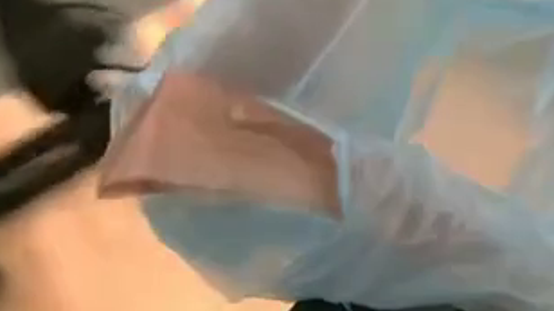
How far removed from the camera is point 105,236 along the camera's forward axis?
0.563m

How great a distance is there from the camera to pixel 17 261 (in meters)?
0.568

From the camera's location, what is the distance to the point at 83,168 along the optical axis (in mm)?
624

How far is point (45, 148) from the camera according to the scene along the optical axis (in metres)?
0.626

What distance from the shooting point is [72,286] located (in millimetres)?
537

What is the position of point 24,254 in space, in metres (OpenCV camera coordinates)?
(-0.250, 0.098, 0.571)

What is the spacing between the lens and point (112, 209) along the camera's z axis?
0.582m

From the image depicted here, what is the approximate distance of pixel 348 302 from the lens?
0.289 feet

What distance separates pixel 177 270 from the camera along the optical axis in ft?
1.718

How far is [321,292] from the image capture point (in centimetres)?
9.3

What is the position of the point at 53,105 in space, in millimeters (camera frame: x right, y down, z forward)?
(-213, -47, 559)

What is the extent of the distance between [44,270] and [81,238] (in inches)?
1.82

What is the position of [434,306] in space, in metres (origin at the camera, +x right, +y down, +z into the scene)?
(0.024, 0.023, 0.086)
